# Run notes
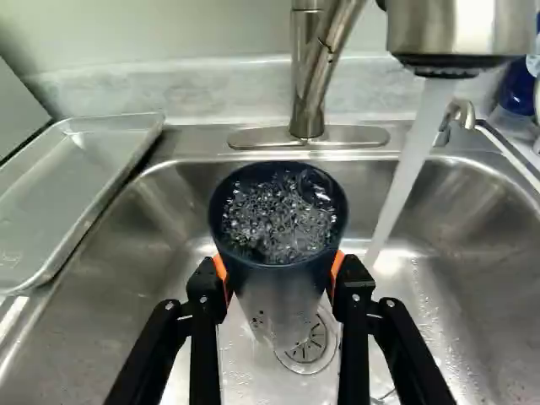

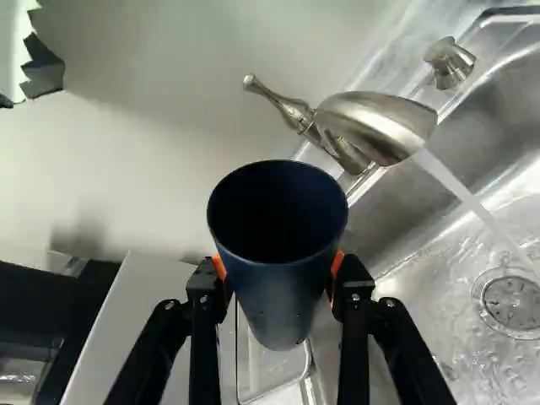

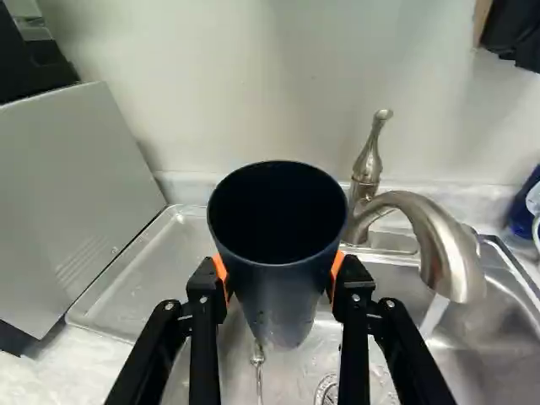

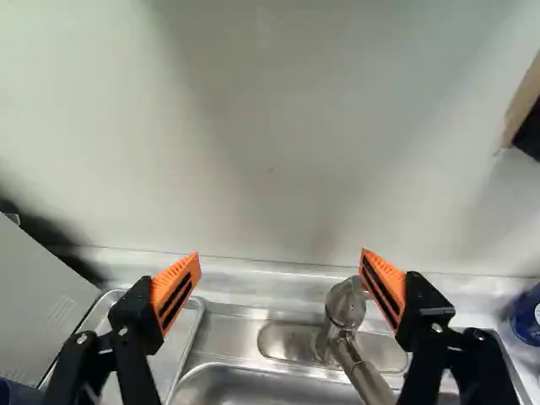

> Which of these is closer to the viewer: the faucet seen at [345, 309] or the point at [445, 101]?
the point at [445, 101]
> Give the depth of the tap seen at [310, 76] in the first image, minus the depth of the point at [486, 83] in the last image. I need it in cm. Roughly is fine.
6 cm
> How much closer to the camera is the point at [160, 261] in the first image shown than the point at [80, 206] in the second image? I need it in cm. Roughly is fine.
14 cm
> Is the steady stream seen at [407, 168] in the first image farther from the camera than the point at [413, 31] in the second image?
no
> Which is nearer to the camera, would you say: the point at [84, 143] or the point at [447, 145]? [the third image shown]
the point at [84, 143]
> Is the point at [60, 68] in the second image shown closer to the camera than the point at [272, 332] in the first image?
no
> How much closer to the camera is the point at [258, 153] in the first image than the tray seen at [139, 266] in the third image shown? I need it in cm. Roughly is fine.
12 cm
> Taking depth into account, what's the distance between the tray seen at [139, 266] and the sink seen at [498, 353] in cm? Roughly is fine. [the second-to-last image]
71 cm
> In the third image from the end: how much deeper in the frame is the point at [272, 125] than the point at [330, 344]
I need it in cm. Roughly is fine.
6 cm
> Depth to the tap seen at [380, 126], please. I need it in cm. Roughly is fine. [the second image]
15 cm
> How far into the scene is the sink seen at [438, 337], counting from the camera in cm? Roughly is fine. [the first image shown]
32 cm
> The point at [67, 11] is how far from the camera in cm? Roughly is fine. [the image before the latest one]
36 cm
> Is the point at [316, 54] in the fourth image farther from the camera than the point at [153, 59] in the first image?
no
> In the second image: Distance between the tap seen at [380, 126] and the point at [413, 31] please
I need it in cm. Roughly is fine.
35 cm
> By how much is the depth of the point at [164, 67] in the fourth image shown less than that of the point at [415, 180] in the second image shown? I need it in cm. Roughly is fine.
19 cm
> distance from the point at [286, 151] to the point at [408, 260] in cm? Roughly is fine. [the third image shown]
34 cm
